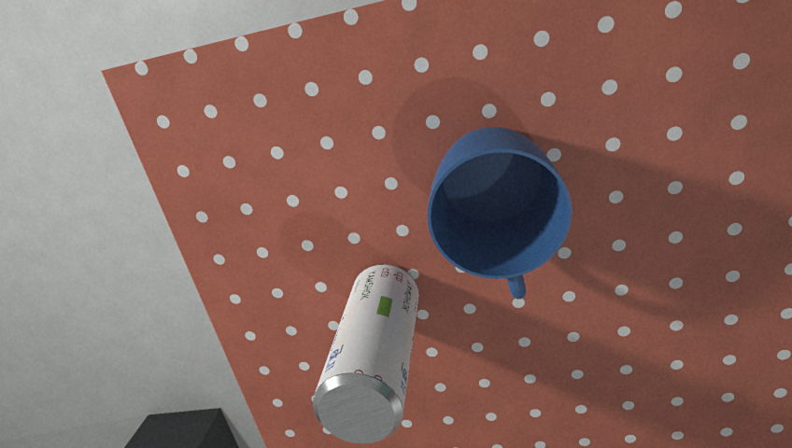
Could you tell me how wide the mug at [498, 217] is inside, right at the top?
about 7.9 cm
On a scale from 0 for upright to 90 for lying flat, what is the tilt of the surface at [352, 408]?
about 90 deg
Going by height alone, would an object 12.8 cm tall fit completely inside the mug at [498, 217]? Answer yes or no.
no
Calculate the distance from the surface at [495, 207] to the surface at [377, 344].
about 13.3 cm
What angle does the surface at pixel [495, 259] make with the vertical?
about 2 deg
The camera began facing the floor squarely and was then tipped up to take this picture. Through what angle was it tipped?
about 26 deg
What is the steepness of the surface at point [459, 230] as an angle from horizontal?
about 84 deg
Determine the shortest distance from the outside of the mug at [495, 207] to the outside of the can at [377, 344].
about 5.8 cm
